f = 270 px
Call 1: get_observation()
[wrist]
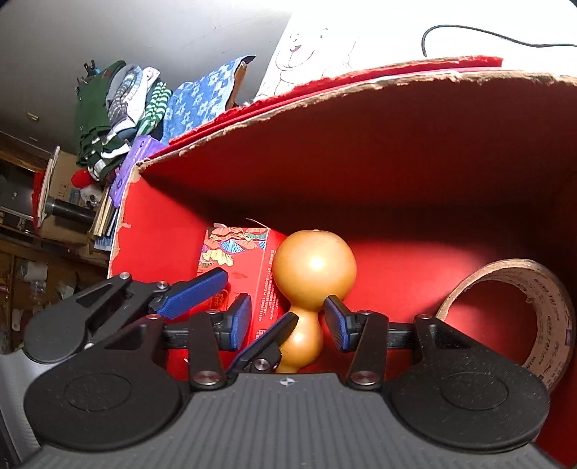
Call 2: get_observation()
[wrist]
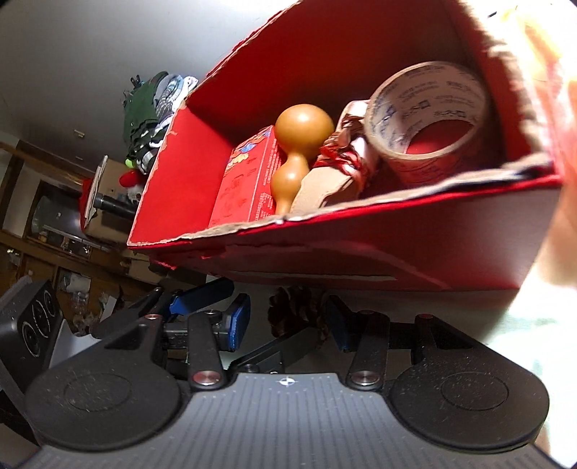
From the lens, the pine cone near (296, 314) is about 6.8 inches away.
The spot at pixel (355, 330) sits 3.6 inches from the camera.
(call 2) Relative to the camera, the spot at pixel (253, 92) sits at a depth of 10.0 inches.
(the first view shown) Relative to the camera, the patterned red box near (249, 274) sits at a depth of 7.9 inches.
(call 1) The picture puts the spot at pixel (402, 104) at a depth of 3.5 inches.
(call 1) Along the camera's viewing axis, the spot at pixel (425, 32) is 8.4 inches out.
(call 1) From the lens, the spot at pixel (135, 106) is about 18.5 inches away.
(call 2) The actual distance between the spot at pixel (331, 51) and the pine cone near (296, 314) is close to 8.3 inches.
